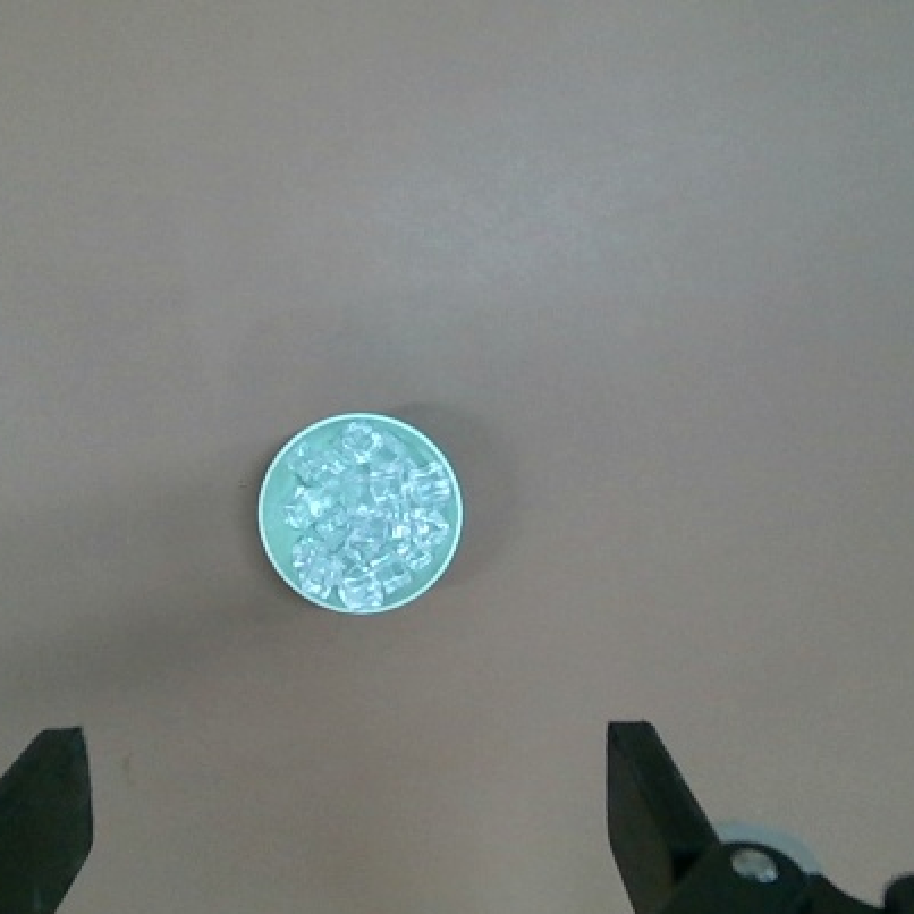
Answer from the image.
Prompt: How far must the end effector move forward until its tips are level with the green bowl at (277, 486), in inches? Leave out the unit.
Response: 16.8

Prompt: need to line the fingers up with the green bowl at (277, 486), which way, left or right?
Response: left

